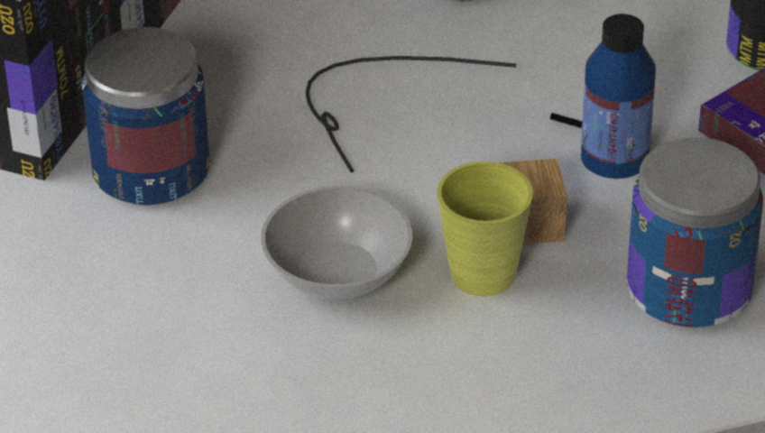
How much distance separates the camera from the surface at (635,241)?
A: 1.72m B: 2.92m
A
Give the depth of the jar @ (695,232) relative to the camera.
A: 1.19m B: 1.67m
B
Estimate the camera's range to the bottle @ (618,100).
A: 1.81m B: 1.14m C: 0.72m
A
Estimate how far from the lens the bowl @ (336,241) is.
A: 7.32m B: 1.80m C: 2.87m D: 4.59m
B
What distance separates the surface at (123,147) from the camera?
A: 0.61m B: 1.80m C: 1.05m D: 3.10m
B
Please tell me the depth of the surface at (97,24) as seen from the camera.
A: 1.34m B: 1.89m C: 0.95m D: 0.68m
B
What's the range from the camera to the surface at (317,140)?
A: 1.35m B: 1.90m
B
